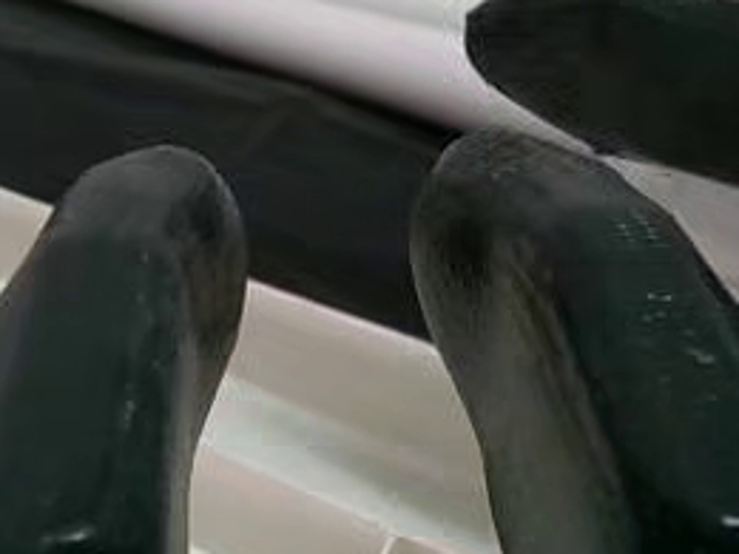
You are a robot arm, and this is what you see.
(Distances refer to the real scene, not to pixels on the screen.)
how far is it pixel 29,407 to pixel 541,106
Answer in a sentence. Pixel 29,407 and pixel 541,106 are 12.5 centimeters apart.
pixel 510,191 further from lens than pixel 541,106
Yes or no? No.
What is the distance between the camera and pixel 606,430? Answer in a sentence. Seen from the camera, pixel 606,430 lies at a depth of 6.7 centimeters.
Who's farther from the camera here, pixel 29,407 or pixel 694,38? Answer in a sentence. Between pixel 29,407 and pixel 694,38, the object deeper in the scene is pixel 694,38.
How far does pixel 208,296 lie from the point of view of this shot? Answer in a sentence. Pixel 208,296 is at a depth of 8.8 centimeters.
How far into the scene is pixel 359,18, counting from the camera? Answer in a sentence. In this image, the depth of pixel 359,18 is roughly 46.6 centimeters.
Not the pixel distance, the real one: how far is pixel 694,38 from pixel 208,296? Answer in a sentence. The real-world distance between pixel 694,38 and pixel 208,296 is approximately 9.6 centimeters.
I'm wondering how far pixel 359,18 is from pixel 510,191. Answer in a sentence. Measured point to point, pixel 510,191 and pixel 359,18 are 39.5 centimeters apart.
